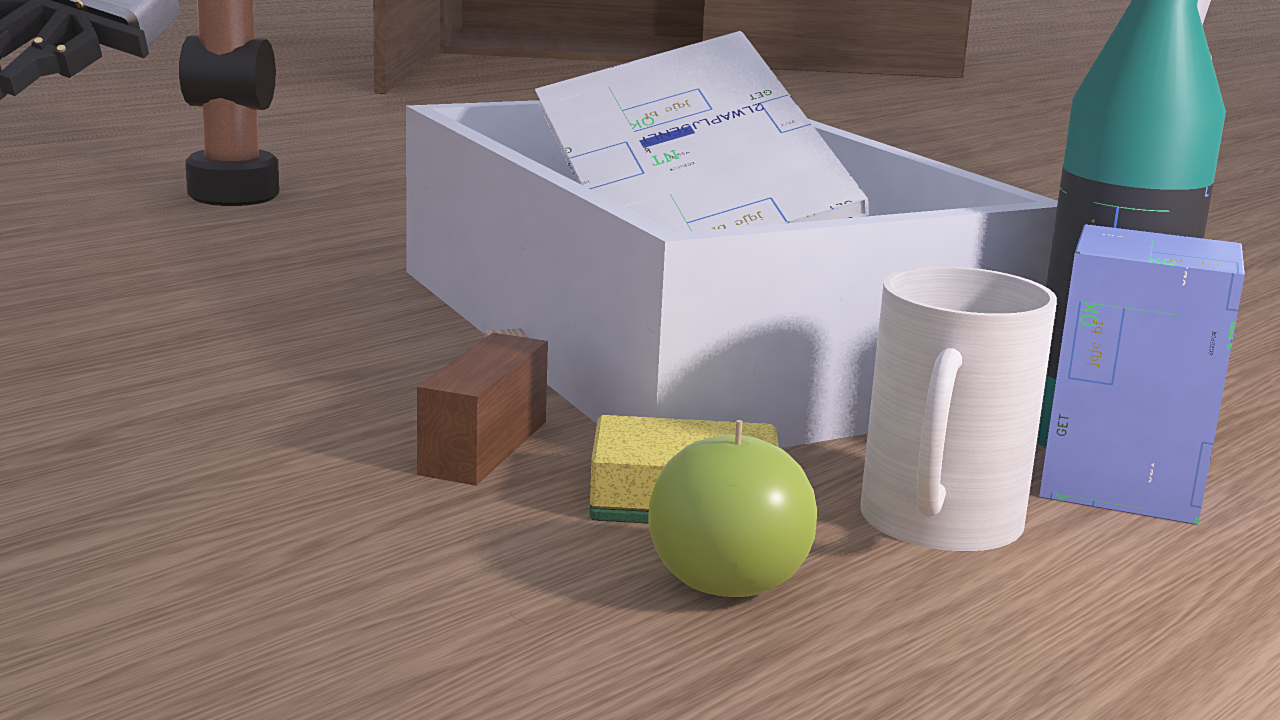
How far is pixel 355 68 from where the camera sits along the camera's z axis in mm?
1959

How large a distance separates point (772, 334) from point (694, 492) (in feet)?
0.60

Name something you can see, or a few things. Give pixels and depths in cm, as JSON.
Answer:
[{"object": "block", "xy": [481, 408], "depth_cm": 73.7}, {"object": "book", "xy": [699, 141], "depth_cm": 93.4}]

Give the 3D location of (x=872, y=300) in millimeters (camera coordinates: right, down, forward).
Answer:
(124, -32, 807)

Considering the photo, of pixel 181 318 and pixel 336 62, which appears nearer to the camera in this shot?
pixel 181 318

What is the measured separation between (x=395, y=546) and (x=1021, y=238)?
1.283 ft

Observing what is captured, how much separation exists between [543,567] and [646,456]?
0.08m

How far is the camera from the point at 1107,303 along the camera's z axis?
72.3cm

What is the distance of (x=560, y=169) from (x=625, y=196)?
0.706 feet

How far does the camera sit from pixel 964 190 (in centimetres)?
91.3

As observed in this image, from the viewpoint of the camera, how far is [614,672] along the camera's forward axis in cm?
58.7

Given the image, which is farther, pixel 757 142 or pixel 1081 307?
pixel 757 142

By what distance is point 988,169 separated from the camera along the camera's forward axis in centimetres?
153.4

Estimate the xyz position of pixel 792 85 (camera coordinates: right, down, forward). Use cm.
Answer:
(20.1, -36.1, 199.4)

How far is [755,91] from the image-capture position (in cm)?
96.8

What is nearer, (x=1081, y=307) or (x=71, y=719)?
(x=71, y=719)

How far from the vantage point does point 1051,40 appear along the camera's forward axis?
2.60 m

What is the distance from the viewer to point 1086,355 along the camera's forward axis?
0.73 metres
